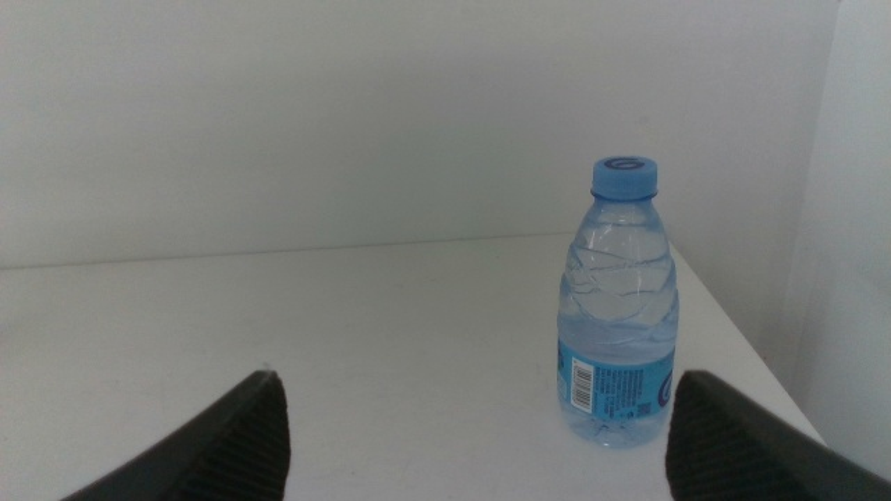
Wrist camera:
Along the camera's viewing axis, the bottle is 33.7 cm out.
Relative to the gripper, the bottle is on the right.
